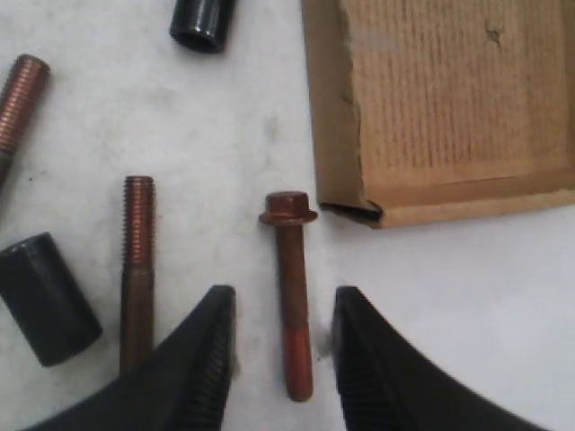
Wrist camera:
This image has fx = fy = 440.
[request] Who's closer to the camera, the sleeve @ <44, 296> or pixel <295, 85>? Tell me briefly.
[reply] I'd say the sleeve @ <44, 296>.
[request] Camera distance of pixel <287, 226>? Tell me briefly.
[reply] Looks like 14.9 cm.
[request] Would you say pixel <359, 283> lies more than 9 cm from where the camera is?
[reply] yes
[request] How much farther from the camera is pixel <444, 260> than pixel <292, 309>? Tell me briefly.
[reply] 3.4 cm.
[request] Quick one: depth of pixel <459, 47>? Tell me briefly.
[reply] Its depth is about 18.6 cm.
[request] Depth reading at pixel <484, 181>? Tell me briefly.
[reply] Approximately 18.4 cm.
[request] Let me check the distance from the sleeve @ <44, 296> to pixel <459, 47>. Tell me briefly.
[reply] Just about 17.7 cm.
